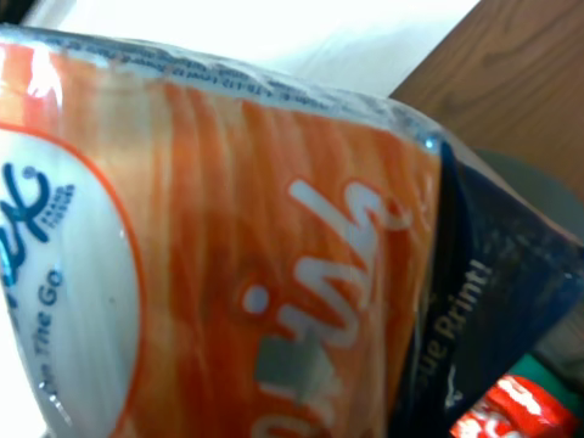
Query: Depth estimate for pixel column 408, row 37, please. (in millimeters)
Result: 507
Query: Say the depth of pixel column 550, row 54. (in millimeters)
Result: 469
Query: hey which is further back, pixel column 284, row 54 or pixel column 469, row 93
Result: pixel column 469, row 93
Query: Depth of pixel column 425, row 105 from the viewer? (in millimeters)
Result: 531
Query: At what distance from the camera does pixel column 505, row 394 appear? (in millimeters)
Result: 318
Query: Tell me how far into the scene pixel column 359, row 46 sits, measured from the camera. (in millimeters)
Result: 472
